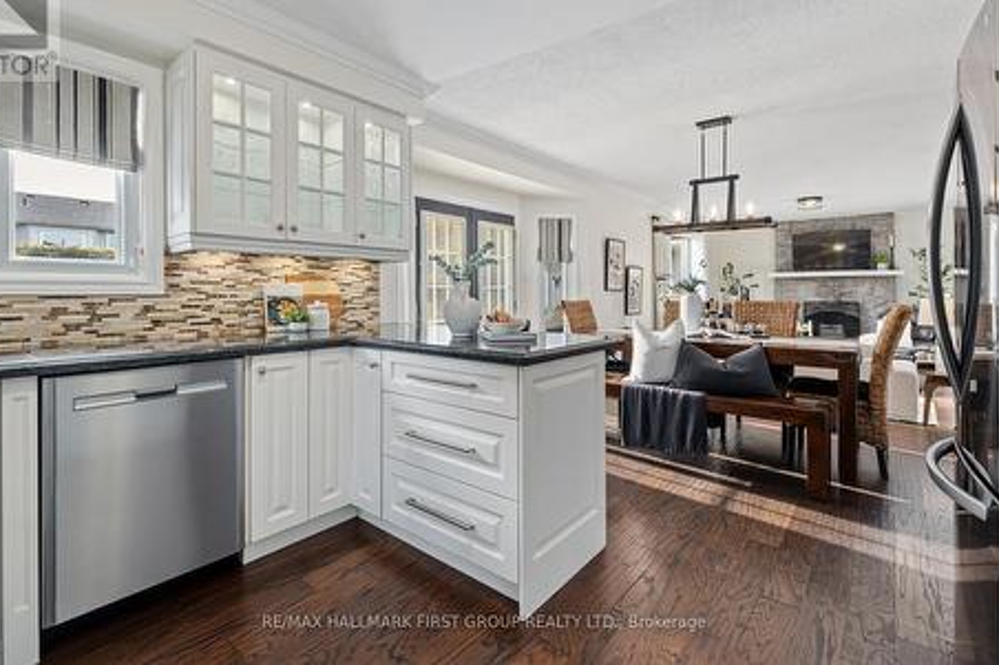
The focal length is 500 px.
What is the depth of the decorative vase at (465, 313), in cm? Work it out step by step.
Edges: (461, 281), (464, 339)
Actual size ≈ 27.7 cm
Size in pixels = √((464 - 461)² + (339 - 281)²) = 58 px
Distance from the camera = focal length · actual size / size in pixels = 500 · 27.7 / 58 = 238.8 cm
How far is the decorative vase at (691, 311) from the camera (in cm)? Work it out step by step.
Edges: (691, 293), (692, 334)
Actual size ≈ 33.5 cm
Size in pixels = √((692 - 691)² + (334 - 293)²) = 41 px
Distance from the camera = focal length · actual size / size in pixels = 500 · 33.5 / 41 = 408.5 cm
